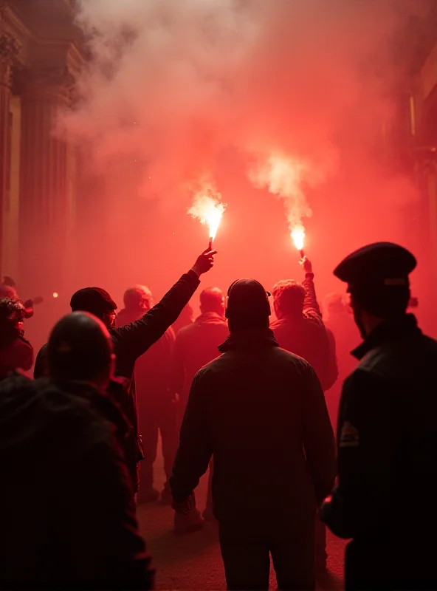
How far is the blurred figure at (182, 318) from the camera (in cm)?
700.8
